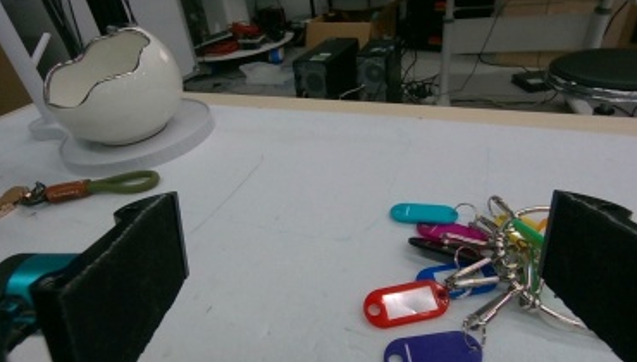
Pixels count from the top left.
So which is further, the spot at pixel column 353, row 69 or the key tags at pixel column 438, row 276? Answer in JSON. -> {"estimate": "spot at pixel column 353, row 69"}
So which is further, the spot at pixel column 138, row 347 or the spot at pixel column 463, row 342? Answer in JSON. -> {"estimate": "spot at pixel column 463, row 342"}
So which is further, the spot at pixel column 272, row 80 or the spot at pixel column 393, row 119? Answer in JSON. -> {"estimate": "spot at pixel column 272, row 80"}
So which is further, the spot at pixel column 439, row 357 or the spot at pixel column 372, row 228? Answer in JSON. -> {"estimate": "spot at pixel column 372, row 228"}
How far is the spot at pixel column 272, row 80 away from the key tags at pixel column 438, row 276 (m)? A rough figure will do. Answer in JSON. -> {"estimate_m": 2.45}
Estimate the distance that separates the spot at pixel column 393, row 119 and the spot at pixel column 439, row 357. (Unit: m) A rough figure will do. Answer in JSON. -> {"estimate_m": 0.27}
